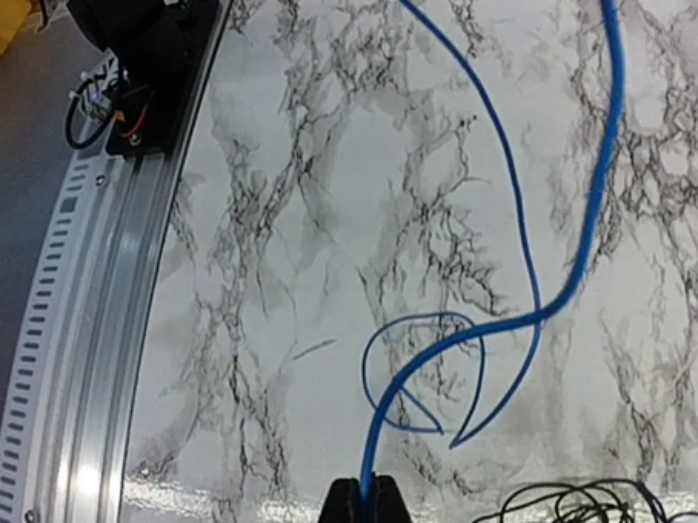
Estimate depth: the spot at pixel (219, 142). Looks like 402 mm.
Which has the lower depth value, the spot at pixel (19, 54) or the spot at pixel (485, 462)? The spot at pixel (485, 462), I think.
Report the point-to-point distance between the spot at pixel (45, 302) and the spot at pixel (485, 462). Just about 342 mm.
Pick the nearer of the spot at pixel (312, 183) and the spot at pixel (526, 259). The spot at pixel (526, 259) is closer to the camera.
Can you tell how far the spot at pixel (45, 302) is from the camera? I'd say 377 mm.
